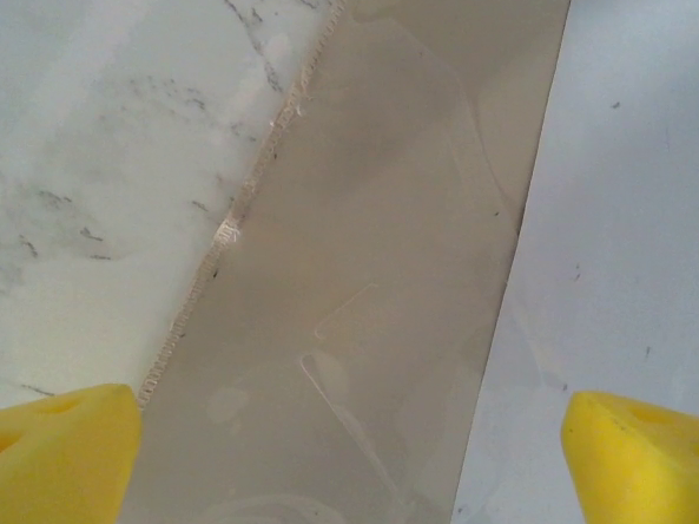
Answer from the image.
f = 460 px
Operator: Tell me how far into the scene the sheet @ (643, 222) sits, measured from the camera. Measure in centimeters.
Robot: 17.1cm
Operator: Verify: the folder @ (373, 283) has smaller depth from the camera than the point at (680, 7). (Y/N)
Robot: Y
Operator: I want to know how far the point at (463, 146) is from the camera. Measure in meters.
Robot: 0.135m
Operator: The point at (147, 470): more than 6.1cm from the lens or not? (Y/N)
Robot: Y
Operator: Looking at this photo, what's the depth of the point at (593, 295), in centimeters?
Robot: 16.7cm
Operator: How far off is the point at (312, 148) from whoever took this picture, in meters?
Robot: 0.118m
